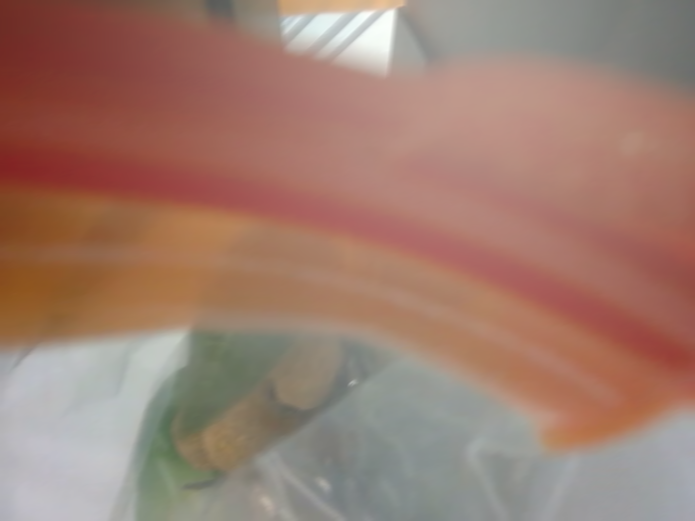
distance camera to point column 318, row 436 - 8 in
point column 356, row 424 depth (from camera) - 8 in
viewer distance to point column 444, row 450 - 7 in
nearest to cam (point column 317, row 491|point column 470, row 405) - point column 470, row 405
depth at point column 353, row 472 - 7 in
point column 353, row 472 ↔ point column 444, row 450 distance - 2 in
